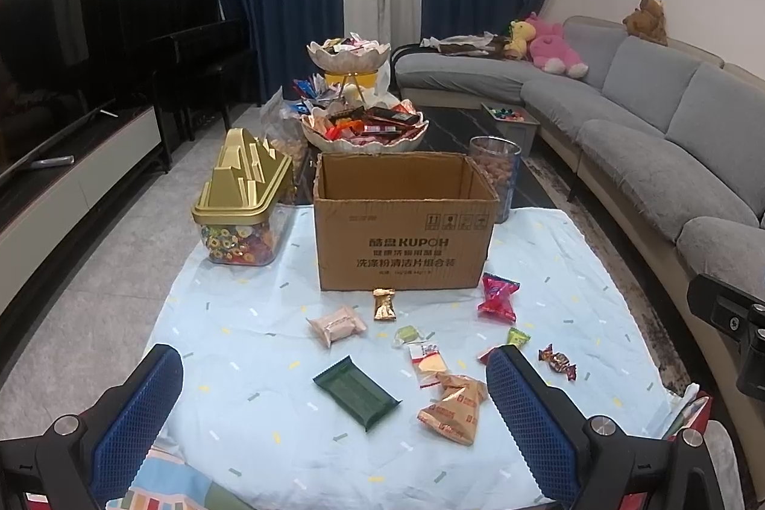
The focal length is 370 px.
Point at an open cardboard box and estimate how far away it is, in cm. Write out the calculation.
Pixel: (402, 225)
Edges: (314, 223), (494, 219)
Size in pixels = √((494 − 314)² + (223 − 219)²) = 180 px
Actual size ≈ 23.0 cm
Depth = focal length × actual size / size in pixels = 370 × 23.0 / 180 = 47.3 cm
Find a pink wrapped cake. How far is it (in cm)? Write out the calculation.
Pixel: (337, 324)
Edges: (316, 335), (359, 315)
Size in pixels = √((359 − 316)² + (335 − 315)²) = 47 px
Actual size ≈ 6.1 cm
Depth = focal length × actual size / size in pixels = 370 × 6.1 / 47 = 48.0 cm
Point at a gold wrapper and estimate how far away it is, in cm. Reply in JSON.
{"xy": [384, 304], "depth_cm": 49.9}
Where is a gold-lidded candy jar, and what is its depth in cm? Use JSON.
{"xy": [243, 207], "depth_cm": 53.3}
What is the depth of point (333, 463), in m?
0.33
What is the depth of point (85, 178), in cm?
122.2
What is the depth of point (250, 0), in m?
2.36
